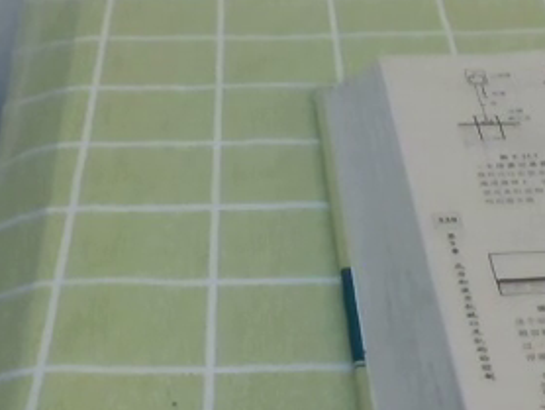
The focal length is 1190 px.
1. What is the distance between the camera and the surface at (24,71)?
roughly 48.7cm
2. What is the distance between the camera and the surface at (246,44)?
roughly 50.2cm
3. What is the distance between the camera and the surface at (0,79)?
roughly 62.1cm
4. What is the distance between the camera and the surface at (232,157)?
roughly 43.5cm
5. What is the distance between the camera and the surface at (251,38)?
roughly 50.6cm
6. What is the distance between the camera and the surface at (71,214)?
roughly 40.6cm
